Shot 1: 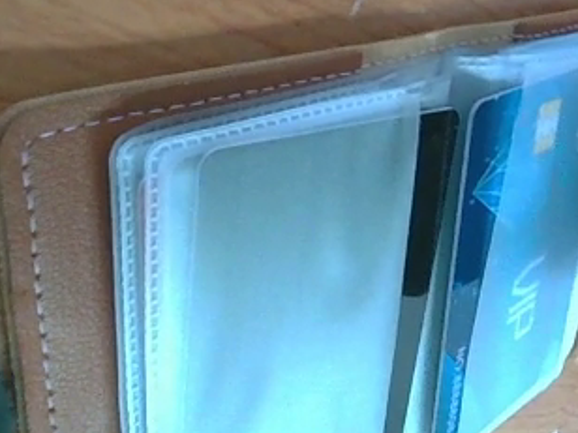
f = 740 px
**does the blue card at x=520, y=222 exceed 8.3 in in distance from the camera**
Nope

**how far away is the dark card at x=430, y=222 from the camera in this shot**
5.6 in

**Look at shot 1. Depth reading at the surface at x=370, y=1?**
4.7 in

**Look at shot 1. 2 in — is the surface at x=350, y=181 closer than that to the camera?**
Nope

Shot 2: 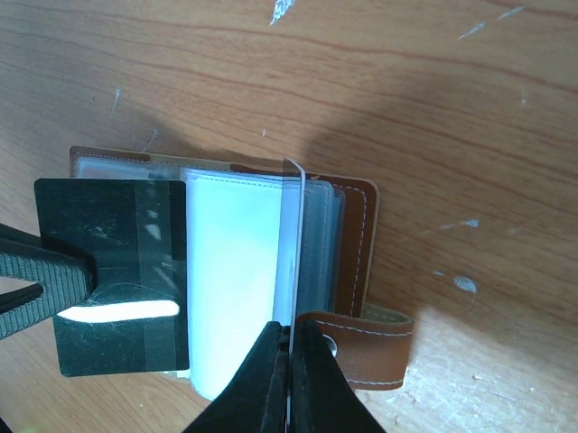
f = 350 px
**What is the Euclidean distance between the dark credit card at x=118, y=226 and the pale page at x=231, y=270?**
1.9 in

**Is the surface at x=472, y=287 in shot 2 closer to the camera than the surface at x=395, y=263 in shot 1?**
Yep

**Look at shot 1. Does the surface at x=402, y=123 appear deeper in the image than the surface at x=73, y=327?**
Yep

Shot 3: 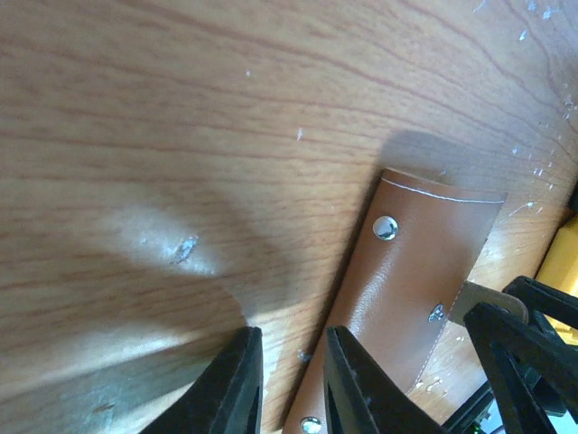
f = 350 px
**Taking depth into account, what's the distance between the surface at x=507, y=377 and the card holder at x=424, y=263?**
2.7 in

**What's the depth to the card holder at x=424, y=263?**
4.5 in

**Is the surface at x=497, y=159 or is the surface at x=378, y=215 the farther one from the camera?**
The surface at x=497, y=159

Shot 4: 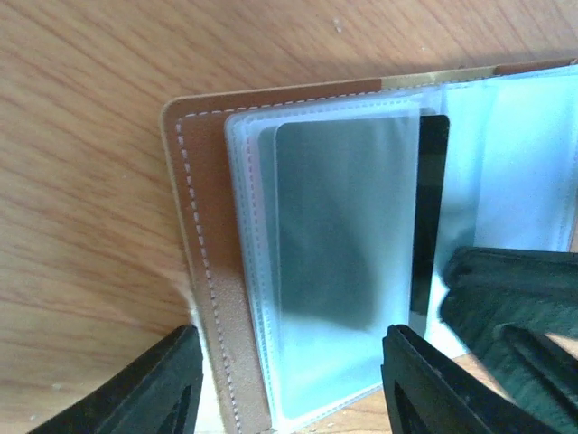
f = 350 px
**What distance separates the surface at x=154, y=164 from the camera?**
3.2 in

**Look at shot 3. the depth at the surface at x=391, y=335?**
4.9 in

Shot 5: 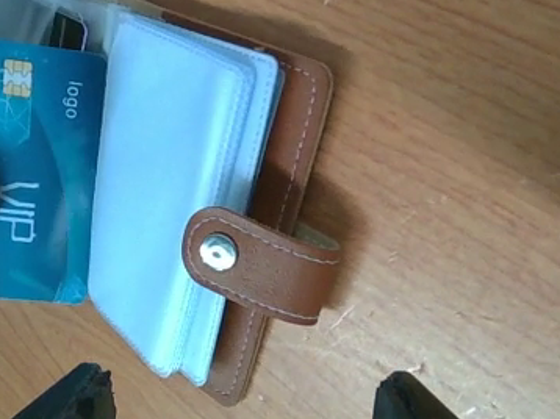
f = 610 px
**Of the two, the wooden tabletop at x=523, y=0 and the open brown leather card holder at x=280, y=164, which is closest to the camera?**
The wooden tabletop

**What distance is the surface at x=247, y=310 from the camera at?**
6.8 in

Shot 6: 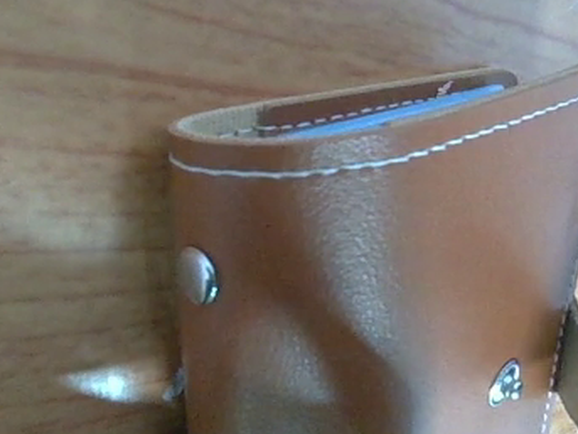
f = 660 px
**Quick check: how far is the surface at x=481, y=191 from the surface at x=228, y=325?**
1.4 in

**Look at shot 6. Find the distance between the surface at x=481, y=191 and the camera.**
3.3 in

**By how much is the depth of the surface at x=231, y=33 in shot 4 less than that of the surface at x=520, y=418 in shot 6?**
1.6 in

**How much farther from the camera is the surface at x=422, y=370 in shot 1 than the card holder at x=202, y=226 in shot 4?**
2.9 in

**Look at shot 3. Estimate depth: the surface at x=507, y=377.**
5.5 in

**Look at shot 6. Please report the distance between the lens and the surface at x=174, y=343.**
3.5 in

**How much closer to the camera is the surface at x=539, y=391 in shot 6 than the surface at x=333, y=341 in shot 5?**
1.5 in

